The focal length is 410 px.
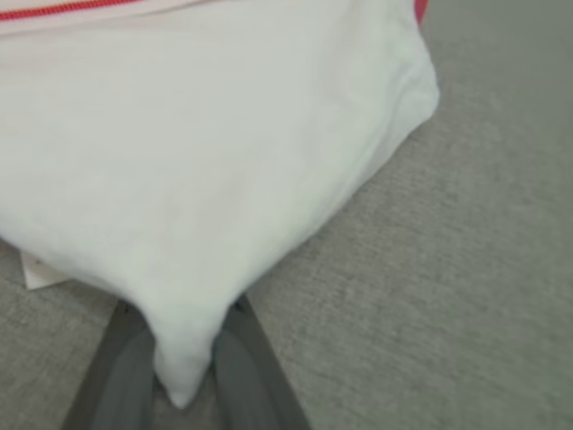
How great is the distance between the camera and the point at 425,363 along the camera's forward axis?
0.318ft

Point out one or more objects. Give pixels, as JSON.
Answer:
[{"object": "garment", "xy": [125, 153]}, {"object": "small white tag", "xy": [43, 274]}]

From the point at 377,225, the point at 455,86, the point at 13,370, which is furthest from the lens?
the point at 455,86

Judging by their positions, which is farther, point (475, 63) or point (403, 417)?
point (475, 63)

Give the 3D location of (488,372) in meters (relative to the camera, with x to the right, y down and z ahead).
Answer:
(0.044, 0.035, 0.101)

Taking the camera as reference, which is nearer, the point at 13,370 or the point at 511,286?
the point at 13,370

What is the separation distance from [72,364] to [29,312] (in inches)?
0.57

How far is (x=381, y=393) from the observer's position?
0.09 m

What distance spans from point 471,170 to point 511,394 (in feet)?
0.22

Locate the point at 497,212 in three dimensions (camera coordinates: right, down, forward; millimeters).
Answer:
(59, -1, 133)

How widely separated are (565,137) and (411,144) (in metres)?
0.07

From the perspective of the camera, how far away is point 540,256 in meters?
0.13

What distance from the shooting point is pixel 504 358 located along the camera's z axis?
0.342ft

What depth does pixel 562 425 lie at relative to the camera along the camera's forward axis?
9.9cm

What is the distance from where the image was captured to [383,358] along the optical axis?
94 mm

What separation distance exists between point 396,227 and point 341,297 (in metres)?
0.03

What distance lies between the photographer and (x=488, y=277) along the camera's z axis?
0.385 feet

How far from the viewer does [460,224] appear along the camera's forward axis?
0.12m
